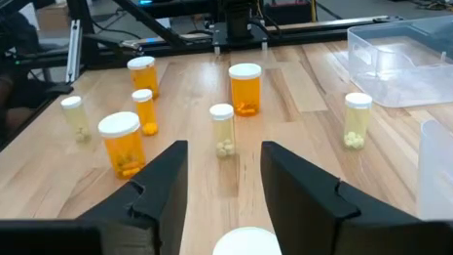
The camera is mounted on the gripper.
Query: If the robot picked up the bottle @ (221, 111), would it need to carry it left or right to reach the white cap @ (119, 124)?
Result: left
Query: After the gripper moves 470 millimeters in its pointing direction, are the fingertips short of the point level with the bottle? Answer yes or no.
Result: no
